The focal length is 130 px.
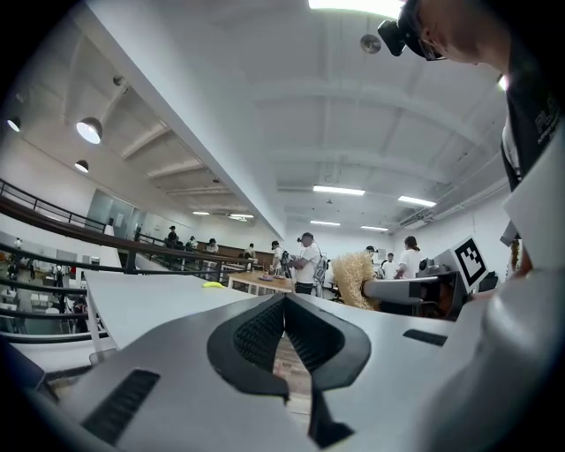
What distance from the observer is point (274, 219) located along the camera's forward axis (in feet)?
15.06

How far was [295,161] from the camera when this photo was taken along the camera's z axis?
3.50 m

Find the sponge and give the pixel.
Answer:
[357, 280]

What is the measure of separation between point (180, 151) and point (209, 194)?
7.958 ft

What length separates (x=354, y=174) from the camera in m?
3.52

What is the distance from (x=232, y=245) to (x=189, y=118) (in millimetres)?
6012

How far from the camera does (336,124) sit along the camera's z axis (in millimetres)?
2305

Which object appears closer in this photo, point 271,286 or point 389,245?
point 271,286

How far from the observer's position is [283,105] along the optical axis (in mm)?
2120

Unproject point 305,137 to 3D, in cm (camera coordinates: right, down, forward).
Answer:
(53.3, -212.4, 276.6)

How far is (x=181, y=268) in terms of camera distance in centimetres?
388.6

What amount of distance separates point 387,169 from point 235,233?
6720 mm

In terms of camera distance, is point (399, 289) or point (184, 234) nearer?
point (399, 289)

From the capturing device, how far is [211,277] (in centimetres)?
371.0

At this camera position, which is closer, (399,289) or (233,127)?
(399,289)

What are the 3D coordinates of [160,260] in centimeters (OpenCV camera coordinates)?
(-471.5, 129.1, 402.3)

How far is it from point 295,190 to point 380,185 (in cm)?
289.7

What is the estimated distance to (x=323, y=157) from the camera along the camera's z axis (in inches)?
125.76
